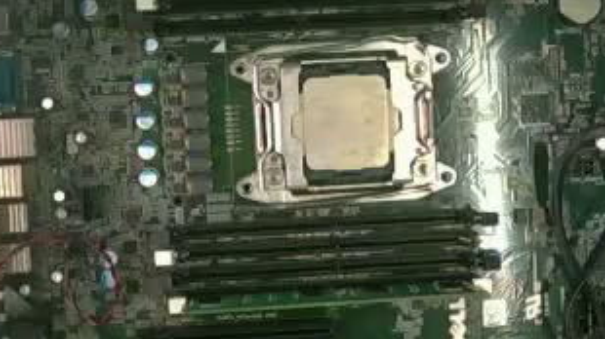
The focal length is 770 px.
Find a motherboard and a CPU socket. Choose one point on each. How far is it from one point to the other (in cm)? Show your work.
Motherboard: at (266, 143), depth ≈ 35.4 cm
CPU socket: at (344, 110), depth ≈ 35.2 cm
Offset in the image plane ≈ 3.9 cm
Depth offset = 35.4 - 35.2 = 0.2 cm
Distance = sqrt(offset in the image plane^2 + depth offset^2) = sqrt(3.9^2 + 0.2^2) = 3.9 cm
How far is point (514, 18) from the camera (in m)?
0.361
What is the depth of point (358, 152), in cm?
35.2
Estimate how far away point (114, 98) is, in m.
0.355
